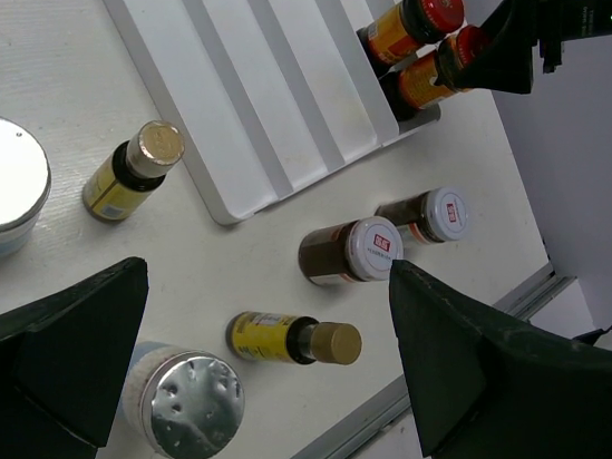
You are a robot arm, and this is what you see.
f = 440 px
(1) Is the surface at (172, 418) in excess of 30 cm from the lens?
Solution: no
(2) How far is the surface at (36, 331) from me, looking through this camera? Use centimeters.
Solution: 8.3 cm from the camera.
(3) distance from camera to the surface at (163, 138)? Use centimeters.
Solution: Roughly 25.0 cm from the viewpoint.
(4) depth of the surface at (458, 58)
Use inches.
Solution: About 18.6 in.
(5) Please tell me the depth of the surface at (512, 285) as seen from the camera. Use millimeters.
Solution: Maybe 704 mm.
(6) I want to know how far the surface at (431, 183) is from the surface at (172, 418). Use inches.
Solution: Straight line: 19.6 in.
